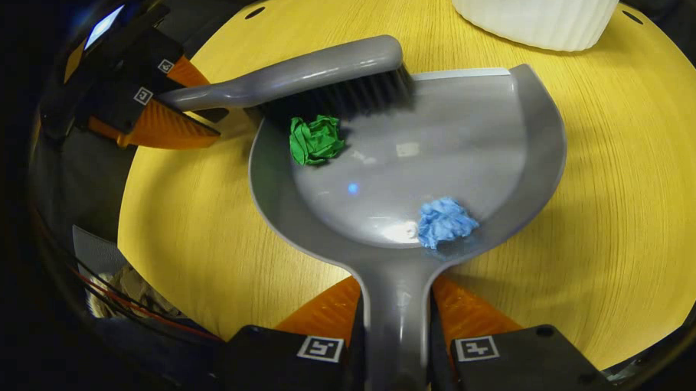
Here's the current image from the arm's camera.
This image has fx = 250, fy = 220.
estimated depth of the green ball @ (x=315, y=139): 0.17 metres
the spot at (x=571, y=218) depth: 0.11 metres
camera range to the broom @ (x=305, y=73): 0.13 metres
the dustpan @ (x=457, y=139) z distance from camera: 0.15 metres
